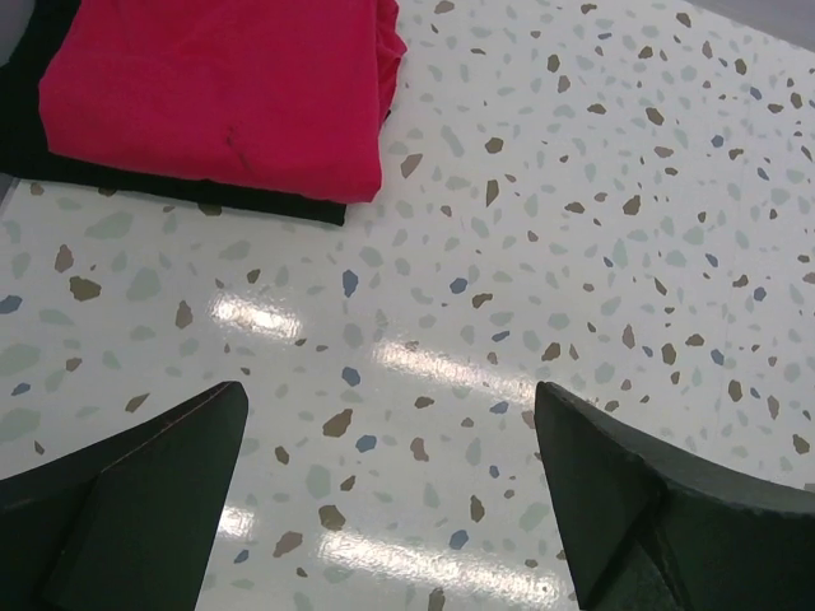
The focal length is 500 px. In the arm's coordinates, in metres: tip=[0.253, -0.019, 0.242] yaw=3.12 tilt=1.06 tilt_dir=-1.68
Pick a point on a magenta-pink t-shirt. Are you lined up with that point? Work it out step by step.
Magenta-pink t-shirt: pixel (264, 94)
Where the gripper would land if it went straight down: (350, 406)
Gap right in the picture ≈ -0.070 m
Gap up in the picture ≈ 0.211 m
Picture right, in the arm's axes = (cos(yaw), sin(yaw)) = (cos(3.12), sin(3.12)) = (-1.000, 0.022)
Picture up, in the arm's axes = (-sin(yaw), cos(yaw)) = (-0.022, -1.000)
Move = gap right × picture right + gap up × picture up = -0.070 × (-1.000, 0.022) + 0.211 × (-0.022, -1.000) = (0.065, -0.213) m
New position = tip + move = (0.253, -0.019) + (0.065, -0.213) = (0.318, -0.232) m
Length of the move = √(0.065² + (-0.213)²) = 0.223 m
Lined up (within 0.02 m)? 0.223 ≥ 0.02, so no
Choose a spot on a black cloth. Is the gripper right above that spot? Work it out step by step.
Black cloth: pixel (27, 158)
Where the gripper would land if it went straight down: (350, 406)
Gap right in the picture ≈ -0.239 m
Gap up in the picture ≈ 0.174 m
Picture right, in the arm's axes = (cos(yaw), sin(yaw)) = (cos(3.12), sin(3.12)) = (-1.000, 0.022)
Picture up, in the arm's axes = (-sin(yaw), cos(yaw)) = (-0.022, -1.000)
Move = gap right × picture right + gap up × picture up = -0.239 × (-1.000, 0.022) + 0.174 × (-0.022, -1.000) = (0.235, -0.179) m
New position = tip + move = (0.253, -0.019) + (0.235, -0.179) = (0.488, -0.198) m
Length of the move = √(0.235² + (-0.179)²) = 0.295 m
Lined up (within 0.02 m)? 0.295 ≥ 0.02, so no
